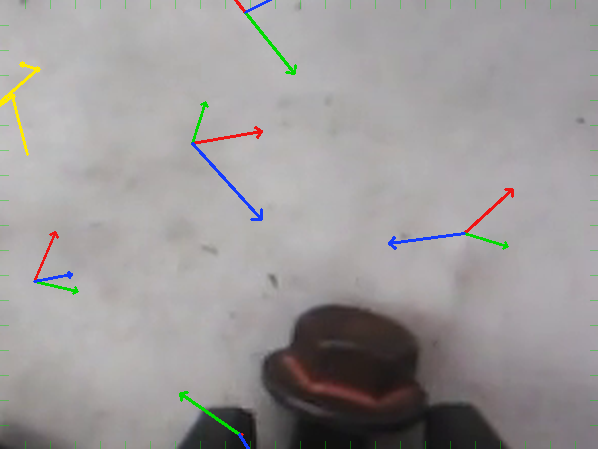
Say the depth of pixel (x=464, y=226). 12.9 centimeters.
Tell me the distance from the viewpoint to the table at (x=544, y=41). 12.5 centimeters.
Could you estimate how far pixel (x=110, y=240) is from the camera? 13.3 centimeters.
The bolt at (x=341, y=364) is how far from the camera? 12.2 centimeters.
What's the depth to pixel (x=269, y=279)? 13.2 centimeters.
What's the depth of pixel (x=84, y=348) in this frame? 13.5 centimeters.
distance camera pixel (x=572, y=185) 12.8 centimeters.
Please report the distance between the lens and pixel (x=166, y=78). 12.9 centimeters.
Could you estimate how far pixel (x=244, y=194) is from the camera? 13.1 centimeters.
